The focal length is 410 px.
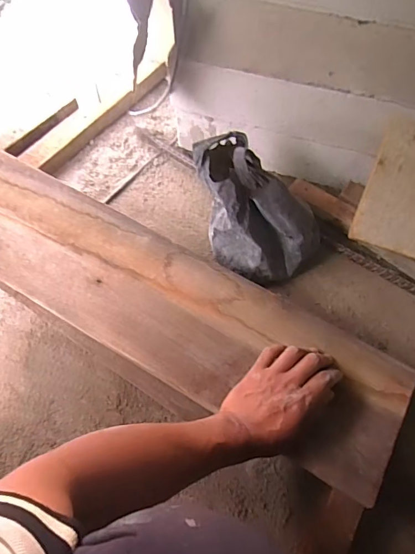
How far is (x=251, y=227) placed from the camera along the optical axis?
60.2 centimetres

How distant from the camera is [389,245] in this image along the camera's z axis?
0.608m

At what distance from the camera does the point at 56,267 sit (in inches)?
23.76

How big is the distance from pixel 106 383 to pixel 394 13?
24.53 inches

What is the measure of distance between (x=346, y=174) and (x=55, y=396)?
61.6 cm

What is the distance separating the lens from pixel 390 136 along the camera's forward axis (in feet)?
1.959

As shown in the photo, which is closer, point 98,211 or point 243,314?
point 243,314

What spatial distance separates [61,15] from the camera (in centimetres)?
112.9

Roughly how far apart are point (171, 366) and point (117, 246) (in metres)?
0.202

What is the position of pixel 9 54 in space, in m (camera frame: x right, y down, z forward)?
(-0.510, -0.572, 1.044)

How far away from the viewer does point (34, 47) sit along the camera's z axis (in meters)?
1.082

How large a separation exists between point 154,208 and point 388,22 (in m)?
0.454

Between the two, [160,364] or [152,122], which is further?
[152,122]

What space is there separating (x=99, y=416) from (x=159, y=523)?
0.446m

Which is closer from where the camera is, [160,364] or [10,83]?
[160,364]

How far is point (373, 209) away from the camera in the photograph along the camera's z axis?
0.604m

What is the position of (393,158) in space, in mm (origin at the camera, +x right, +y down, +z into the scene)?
(274, -174, 598)

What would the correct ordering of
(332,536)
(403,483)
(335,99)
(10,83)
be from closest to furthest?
(332,536)
(403,483)
(335,99)
(10,83)

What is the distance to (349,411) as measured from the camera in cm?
50.5

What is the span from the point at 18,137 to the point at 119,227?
329mm

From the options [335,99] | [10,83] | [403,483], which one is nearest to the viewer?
[403,483]

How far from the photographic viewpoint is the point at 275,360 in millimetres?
506

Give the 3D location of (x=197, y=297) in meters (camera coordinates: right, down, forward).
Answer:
(-0.015, 0.029, 0.580)
